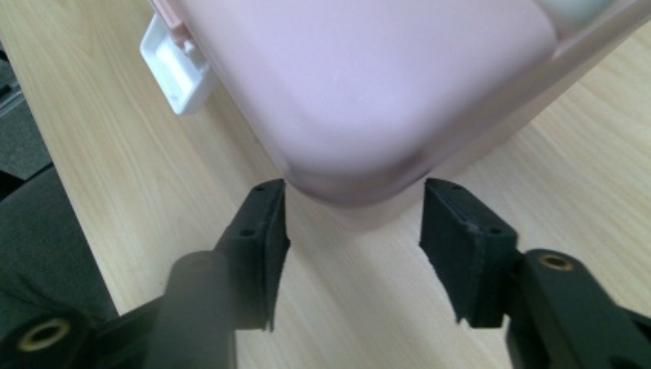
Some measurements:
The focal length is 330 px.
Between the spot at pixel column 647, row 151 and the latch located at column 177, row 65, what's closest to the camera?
the latch located at column 177, row 65
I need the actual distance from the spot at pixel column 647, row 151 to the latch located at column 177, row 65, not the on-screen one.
277 mm
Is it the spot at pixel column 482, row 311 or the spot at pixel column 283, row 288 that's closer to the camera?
the spot at pixel column 482, row 311
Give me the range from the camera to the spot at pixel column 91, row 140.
275 mm
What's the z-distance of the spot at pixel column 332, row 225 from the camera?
228 mm
